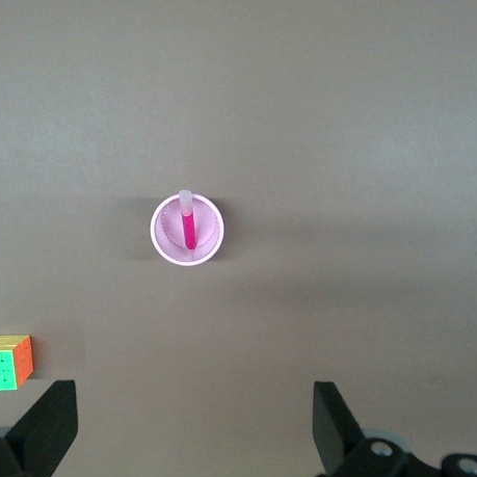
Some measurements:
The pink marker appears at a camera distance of 47.3 cm.
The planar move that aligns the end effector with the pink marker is 3.0 cm to the left and 10.4 cm up.
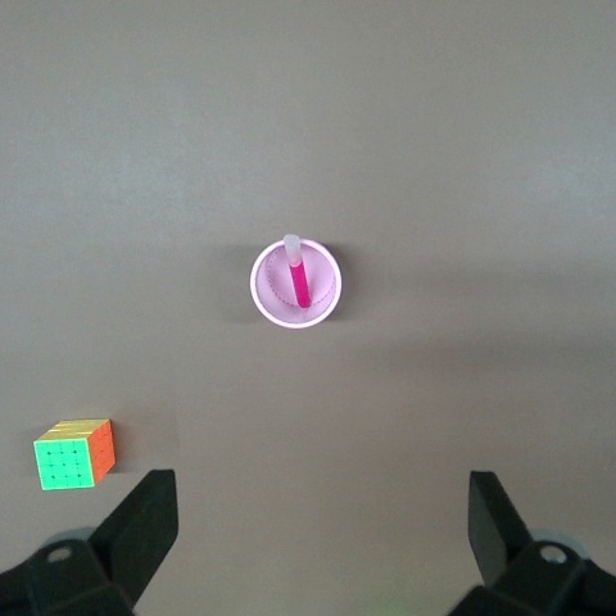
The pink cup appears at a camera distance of 57.8 cm.
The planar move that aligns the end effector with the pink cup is 8.6 cm to the left and 6.1 cm up.
